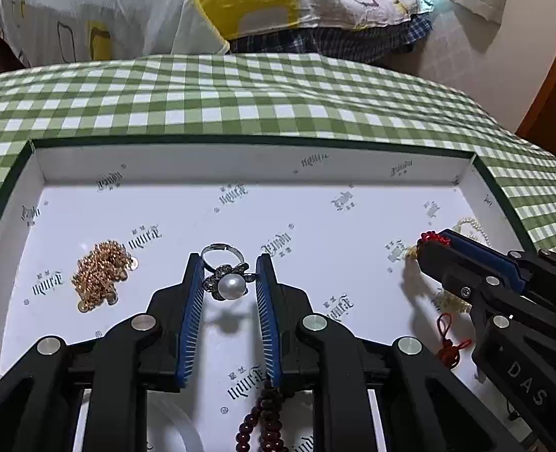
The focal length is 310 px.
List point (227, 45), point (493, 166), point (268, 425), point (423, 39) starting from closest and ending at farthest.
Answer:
point (268, 425) < point (493, 166) < point (227, 45) < point (423, 39)

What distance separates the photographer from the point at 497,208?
20.2cm

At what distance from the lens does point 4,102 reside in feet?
0.613

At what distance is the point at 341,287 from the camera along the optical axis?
0.539ft

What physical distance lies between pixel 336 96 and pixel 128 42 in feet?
1.044

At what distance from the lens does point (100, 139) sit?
0.149m

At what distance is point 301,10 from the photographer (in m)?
0.428

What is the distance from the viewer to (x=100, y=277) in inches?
5.04

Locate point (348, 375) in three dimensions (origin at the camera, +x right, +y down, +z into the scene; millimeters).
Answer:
(17, 33, 63)

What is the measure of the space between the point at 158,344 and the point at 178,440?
0.068 metres

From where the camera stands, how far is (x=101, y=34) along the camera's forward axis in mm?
391

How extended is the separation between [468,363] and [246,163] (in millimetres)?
185

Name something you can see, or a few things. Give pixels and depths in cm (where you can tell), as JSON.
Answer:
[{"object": "pearl ring", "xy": [228, 283]}, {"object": "green-and-white checked cloth", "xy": [180, 98], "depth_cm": 23.1}, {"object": "clear bangle", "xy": [174, 447]}, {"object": "shallow tray", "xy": [255, 164], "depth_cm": 18.3}]

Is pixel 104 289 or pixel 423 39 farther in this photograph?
pixel 423 39

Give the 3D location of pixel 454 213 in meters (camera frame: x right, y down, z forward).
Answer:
(0.142, -0.006, 0.220)

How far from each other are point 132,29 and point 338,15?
1.413 ft

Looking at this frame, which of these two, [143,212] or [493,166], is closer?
[143,212]

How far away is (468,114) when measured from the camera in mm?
408
